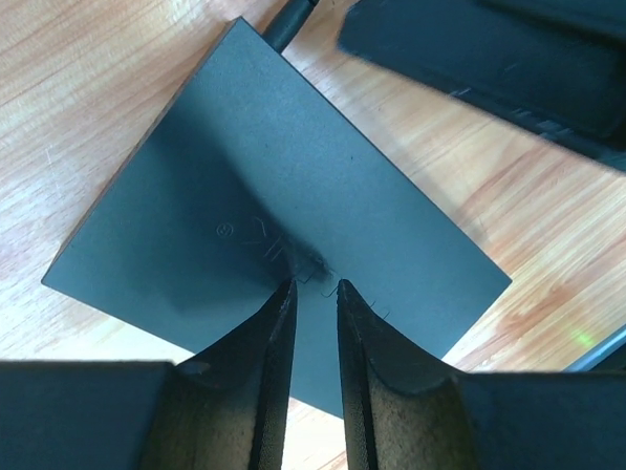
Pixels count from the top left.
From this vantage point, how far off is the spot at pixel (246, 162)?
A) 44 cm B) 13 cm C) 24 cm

B)

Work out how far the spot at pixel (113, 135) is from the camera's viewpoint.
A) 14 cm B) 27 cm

A)

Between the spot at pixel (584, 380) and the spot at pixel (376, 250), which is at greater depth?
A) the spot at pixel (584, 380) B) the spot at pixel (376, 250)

B)

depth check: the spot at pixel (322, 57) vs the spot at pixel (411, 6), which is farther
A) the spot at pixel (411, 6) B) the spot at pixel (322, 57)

B)

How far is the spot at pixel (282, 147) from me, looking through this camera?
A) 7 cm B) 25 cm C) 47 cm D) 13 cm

D)

